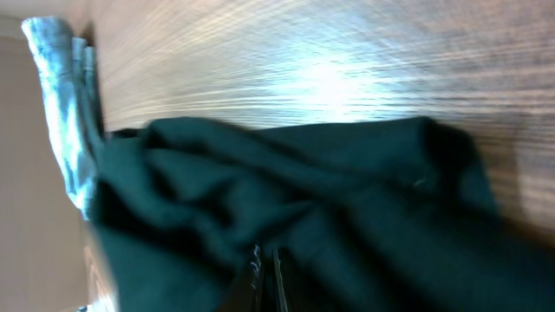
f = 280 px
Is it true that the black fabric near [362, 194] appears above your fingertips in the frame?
yes
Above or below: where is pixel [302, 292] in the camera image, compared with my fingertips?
below
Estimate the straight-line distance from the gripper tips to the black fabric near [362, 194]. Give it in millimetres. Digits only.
37
